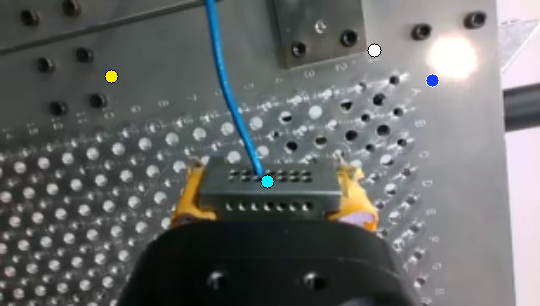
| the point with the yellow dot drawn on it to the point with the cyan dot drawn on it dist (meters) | 0.195 |
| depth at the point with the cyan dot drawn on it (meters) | 0.114 |
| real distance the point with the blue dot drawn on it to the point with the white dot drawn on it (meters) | 0.044 |
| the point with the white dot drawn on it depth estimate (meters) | 0.252 |
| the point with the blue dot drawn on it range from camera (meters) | 0.255 |
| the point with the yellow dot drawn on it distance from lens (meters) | 0.263 |
